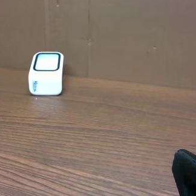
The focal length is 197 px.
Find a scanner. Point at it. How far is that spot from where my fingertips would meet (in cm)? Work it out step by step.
Where the fingertips would meet: at (79, 158), depth ≈ 9.5 cm
Scanner: at (46, 73), depth ≈ 51.9 cm
Ahead = object depth − fingertip depth = 51.9 − 9.5 = 42.4 cm
Right of the fingertips ≈ -8.7 cm
Down from the fingertips ≈ -6.7 cm
Total distance = √(ahead² + right² + down²) = √(42.4² + (-8.7)² + (-6.7)²) = 43.8 cm
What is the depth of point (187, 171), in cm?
8.3
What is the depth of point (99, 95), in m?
0.538
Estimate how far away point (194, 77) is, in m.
0.563
